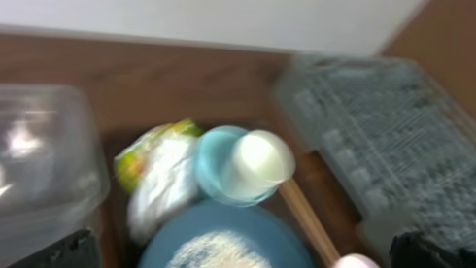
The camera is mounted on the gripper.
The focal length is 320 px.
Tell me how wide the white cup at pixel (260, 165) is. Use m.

0.070 metres

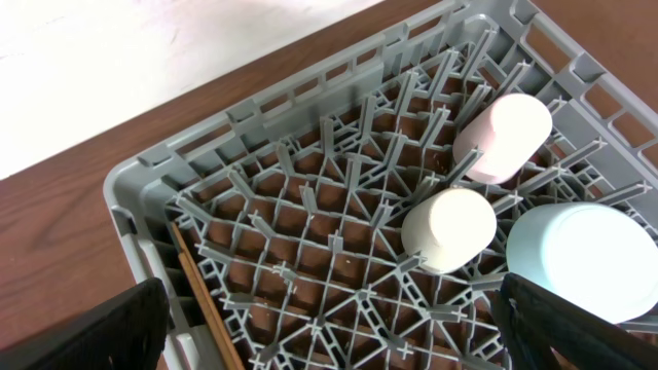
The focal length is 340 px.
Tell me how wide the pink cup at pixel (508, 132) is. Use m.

0.063 metres

